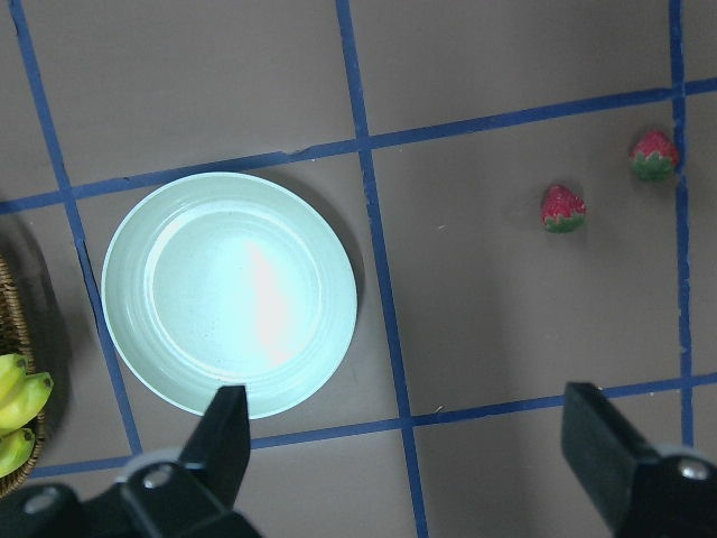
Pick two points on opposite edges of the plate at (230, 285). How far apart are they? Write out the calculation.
Actual span ~ 19.9 cm
Opposite edges: (101, 286), (356, 302)
Apparent span = sqrt((356 - 101)**2 + (302 - 286)**2) = 256 px
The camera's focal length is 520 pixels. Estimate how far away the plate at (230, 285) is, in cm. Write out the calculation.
Distance from the camera = focal length * actual span / apparent span = 520 * 19.9 / 256 = 40.4 cm
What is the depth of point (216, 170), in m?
0.41
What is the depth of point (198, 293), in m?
0.42
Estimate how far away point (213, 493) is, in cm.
10.8
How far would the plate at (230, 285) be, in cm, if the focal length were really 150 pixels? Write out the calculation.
Distance from the camera = focal length * actual span / apparent span = 150 * 19.9 / 256 = 11.7 cm
